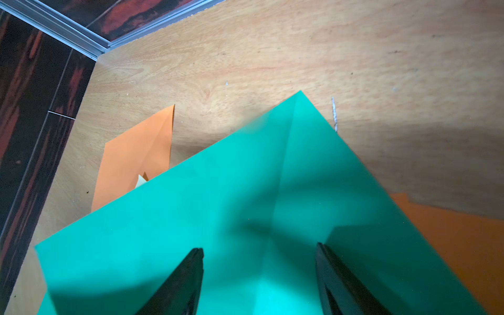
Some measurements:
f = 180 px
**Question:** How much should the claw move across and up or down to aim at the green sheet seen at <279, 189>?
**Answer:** Right: 0.6 inches; up: 0.9 inches.

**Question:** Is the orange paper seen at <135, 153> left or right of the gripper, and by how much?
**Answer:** Left: 6.4 inches.

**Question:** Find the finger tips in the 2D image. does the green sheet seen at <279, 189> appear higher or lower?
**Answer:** Higher.

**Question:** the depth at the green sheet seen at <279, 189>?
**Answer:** 4.3 inches.

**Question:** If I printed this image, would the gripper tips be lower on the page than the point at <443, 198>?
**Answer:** Yes.

